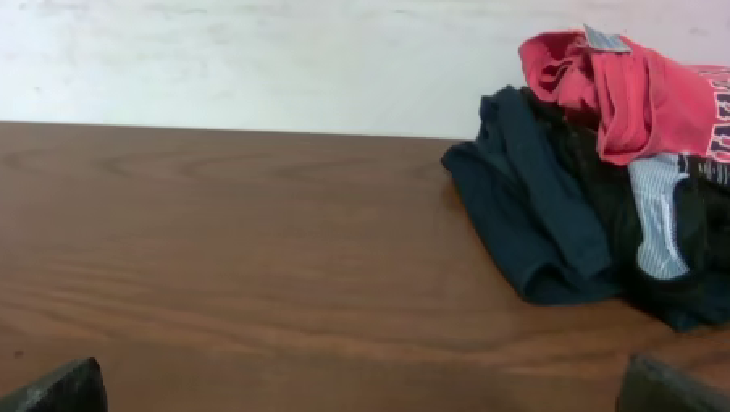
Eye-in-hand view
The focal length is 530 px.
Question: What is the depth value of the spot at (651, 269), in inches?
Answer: The depth is 12.4 in.

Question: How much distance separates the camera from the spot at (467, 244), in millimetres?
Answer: The camera is 431 mm from the spot at (467, 244).

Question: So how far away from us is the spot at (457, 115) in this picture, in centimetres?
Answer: Somewhere near 58.9 cm.

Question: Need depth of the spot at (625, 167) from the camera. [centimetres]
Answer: It's roughly 36.9 cm from the lens.

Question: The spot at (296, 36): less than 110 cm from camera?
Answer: Yep.

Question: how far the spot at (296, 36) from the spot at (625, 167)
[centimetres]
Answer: Straight line: 35.9 cm.

